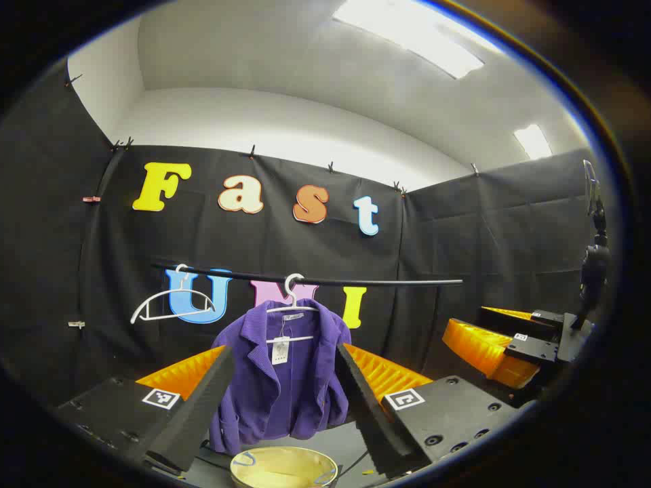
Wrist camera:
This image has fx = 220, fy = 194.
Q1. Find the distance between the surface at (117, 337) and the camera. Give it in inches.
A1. 23.4

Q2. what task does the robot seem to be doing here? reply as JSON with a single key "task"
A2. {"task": "hanging a jacket on a rail"}

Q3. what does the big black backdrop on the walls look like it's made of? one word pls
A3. Fabric

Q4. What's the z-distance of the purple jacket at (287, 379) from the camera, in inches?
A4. 19.7

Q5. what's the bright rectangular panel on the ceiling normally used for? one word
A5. Lighting

